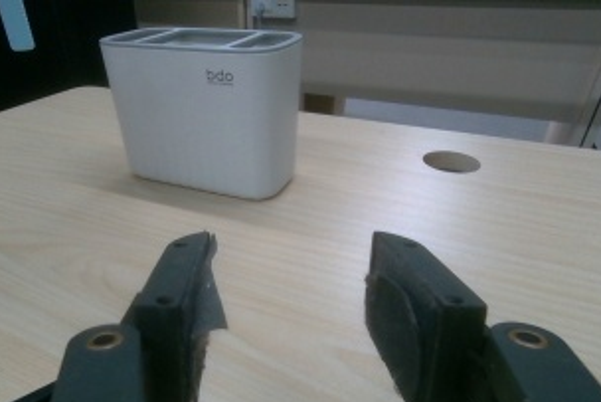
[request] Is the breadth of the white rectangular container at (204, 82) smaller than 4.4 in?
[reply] No.
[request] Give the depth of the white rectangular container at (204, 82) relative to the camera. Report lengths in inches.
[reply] 11.6 in.
